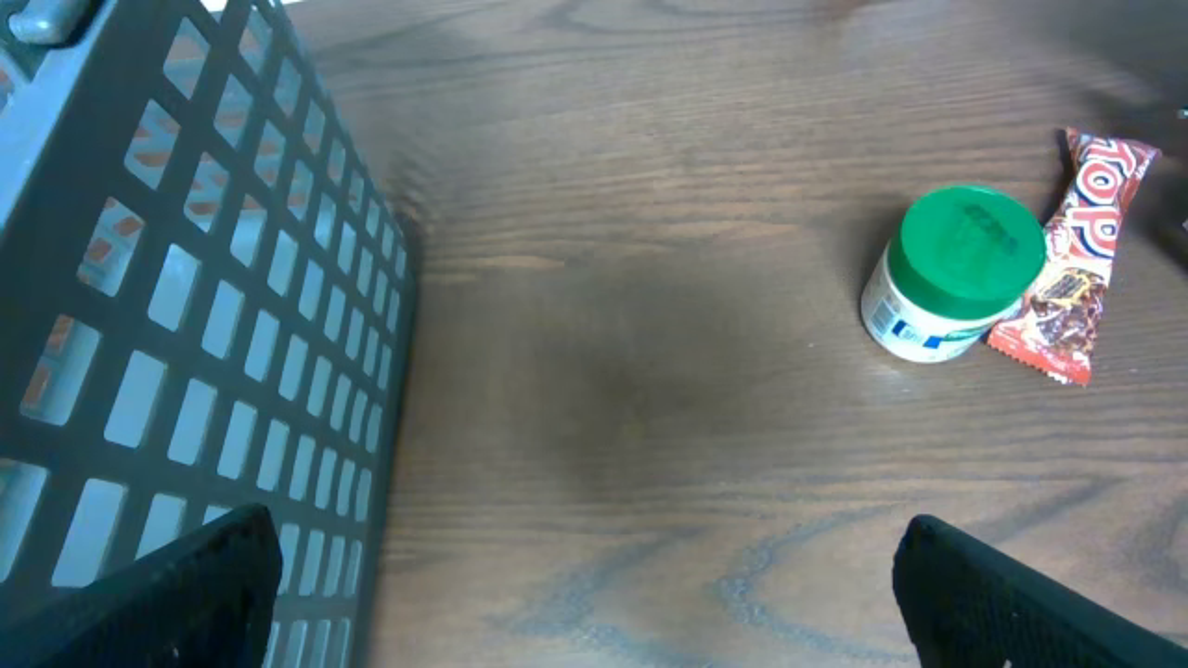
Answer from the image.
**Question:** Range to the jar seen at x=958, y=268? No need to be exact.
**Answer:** Approx. 29 centimeters

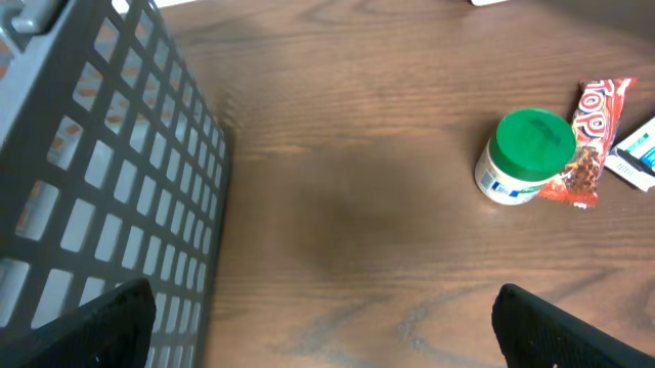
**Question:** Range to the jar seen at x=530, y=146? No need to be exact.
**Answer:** Approx. 29 centimeters

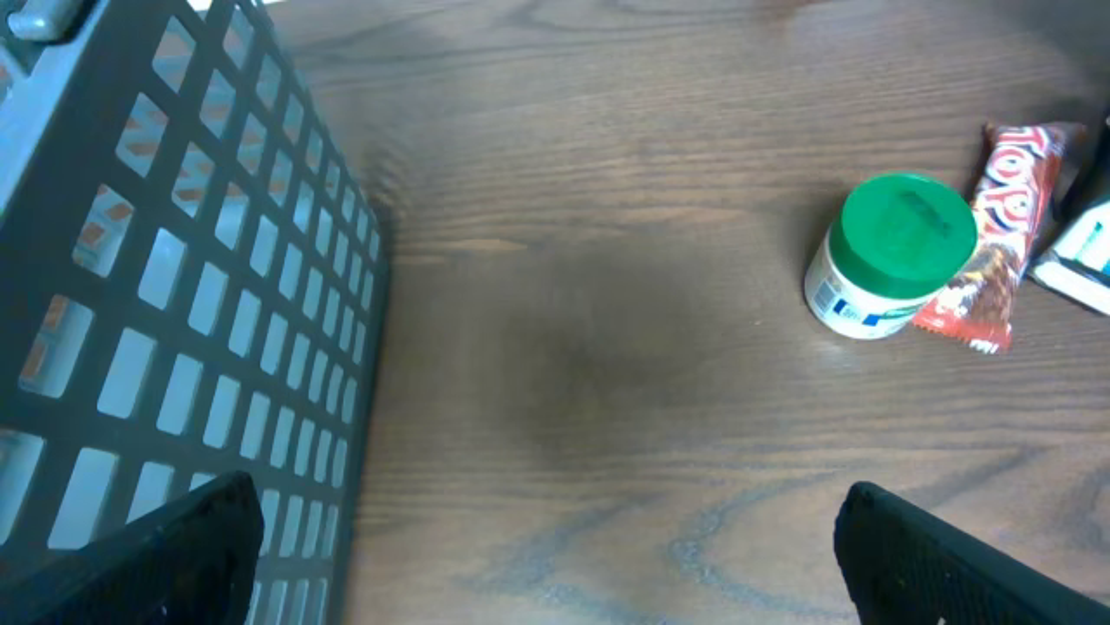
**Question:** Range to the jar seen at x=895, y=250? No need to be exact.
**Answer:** Approx. 29 centimeters

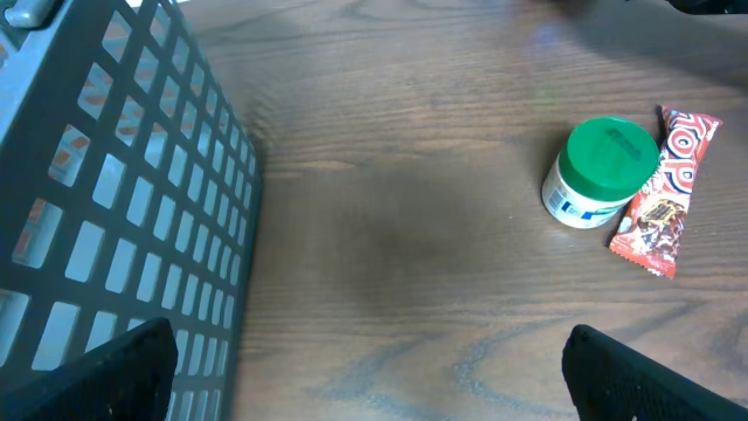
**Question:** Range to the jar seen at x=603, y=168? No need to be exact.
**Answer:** Approx. 29 centimeters

